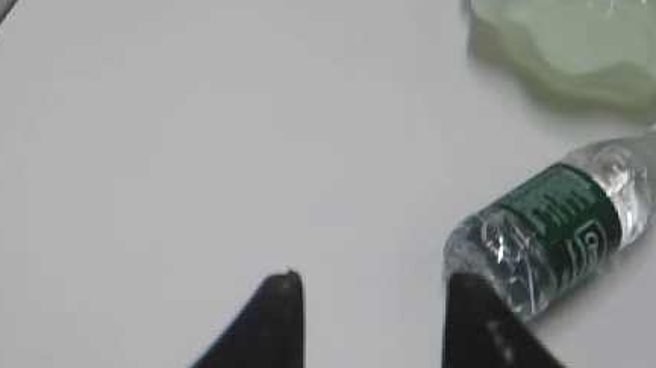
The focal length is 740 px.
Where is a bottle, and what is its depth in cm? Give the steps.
Location: (567, 221)
Edge pixels: (545, 169), (606, 263)
Apparent size = √((606 − 545)² + (263 − 169)²) = 112 px
Physical size ≈ 5.8 cm
Depth = focal length × physical size ÷ apparent size = 740 × 5.8 ÷ 112 = 38.3 cm
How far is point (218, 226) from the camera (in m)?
0.44
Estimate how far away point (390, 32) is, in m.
0.58
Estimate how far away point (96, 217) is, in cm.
43.9
